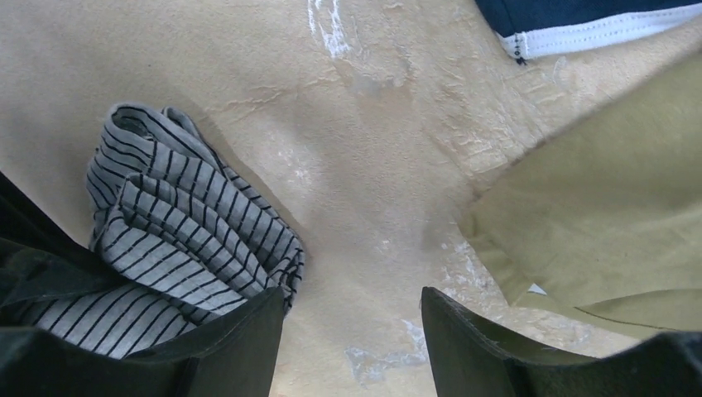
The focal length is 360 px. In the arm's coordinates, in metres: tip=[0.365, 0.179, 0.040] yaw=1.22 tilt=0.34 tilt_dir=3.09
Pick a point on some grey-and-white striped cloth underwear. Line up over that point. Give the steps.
Grey-and-white striped cloth underwear: at (194, 237)
Where the gripper would land: (357, 253)
Gap right in the image ≈ -0.065 m
Gap up in the image ≈ 0.020 m
Image right, in the arm's axes = (cos(yaw), sin(yaw)) = (cos(1.22), sin(1.22)) = (0.344, 0.939)
Image up, in the arm's axes = (-sin(yaw), cos(yaw)) = (-0.939, 0.344)
Move = gap right × image right + gap up × image up = -0.065 × (0.344, 0.939) + 0.020 × (-0.939, 0.344) = (-0.041, -0.054) m
Target = tip + move = (0.365, 0.179) + (-0.041, -0.054) = (0.324, 0.125) m
Length of the move = √((-0.041)² + (-0.054)²) = 0.068 m
Lined up to begin with (within 0.02 m)? 0.068 ≥ 0.02, so no
